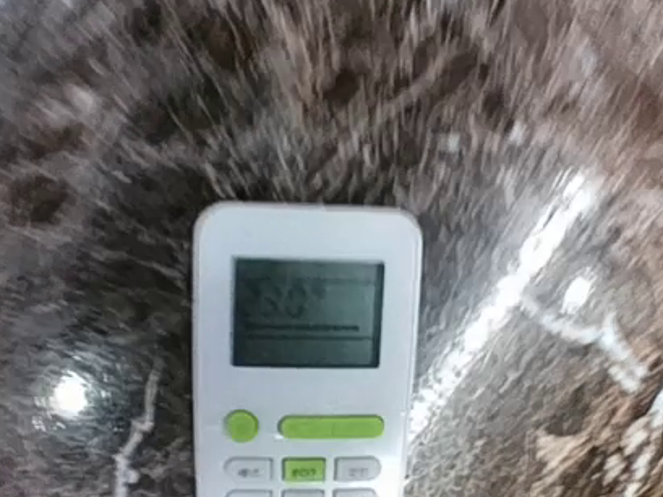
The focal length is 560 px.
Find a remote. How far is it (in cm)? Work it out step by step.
Position in the image: (307, 290)
Endpoints: (195, 422), (406, 422)
Span in the image = 406 - 195 = 211 px
True span ≈ 5.3 cm
Distance = focal length × true span / span in the image = 560 × 5.3 / 211 = 14.1 cm
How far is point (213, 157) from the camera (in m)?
0.143
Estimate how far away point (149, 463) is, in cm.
14.6
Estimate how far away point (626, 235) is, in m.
0.161
